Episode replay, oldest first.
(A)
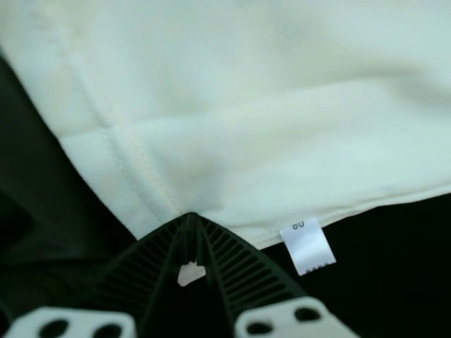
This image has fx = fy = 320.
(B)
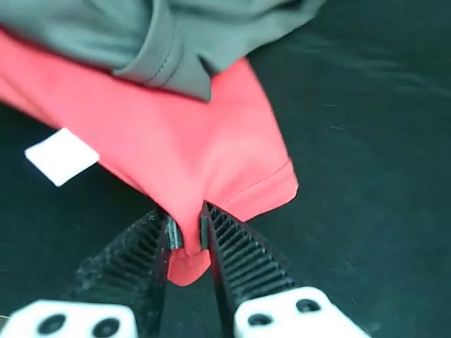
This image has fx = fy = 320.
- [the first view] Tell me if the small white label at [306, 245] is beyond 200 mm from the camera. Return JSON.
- {"result": false}
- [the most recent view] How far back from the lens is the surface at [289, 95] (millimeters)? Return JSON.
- {"result_mm": 213}
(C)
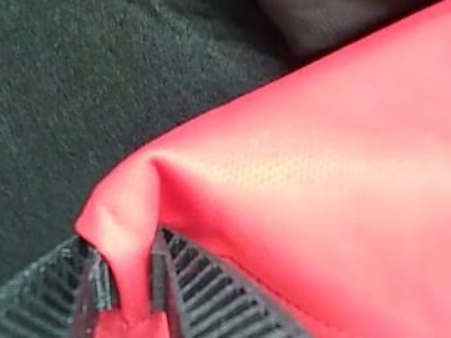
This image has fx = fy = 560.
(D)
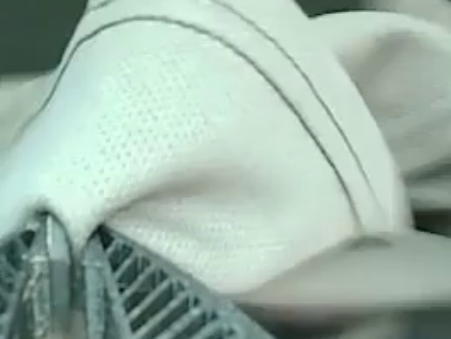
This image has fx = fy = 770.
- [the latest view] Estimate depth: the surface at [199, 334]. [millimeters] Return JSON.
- {"result_mm": 104}
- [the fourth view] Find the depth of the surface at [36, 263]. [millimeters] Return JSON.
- {"result_mm": 122}
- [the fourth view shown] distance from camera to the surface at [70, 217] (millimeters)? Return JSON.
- {"result_mm": 129}
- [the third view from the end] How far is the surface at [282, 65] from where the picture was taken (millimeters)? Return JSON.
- {"result_mm": 208}
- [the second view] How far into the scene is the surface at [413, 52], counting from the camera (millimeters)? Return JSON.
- {"result_mm": 202}
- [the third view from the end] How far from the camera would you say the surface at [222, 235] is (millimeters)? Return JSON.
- {"result_mm": 110}
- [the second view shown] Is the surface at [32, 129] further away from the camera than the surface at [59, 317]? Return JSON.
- {"result": true}
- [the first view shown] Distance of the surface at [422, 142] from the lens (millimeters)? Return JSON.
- {"result_mm": 146}
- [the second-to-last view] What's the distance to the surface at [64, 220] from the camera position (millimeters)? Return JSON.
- {"result_mm": 214}
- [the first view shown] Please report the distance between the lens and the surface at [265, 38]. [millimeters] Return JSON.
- {"result_mm": 127}
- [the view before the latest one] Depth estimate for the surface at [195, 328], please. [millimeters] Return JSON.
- {"result_mm": 95}
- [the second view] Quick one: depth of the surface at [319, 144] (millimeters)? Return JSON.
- {"result_mm": 224}
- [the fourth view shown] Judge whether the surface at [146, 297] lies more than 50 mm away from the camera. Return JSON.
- {"result": true}
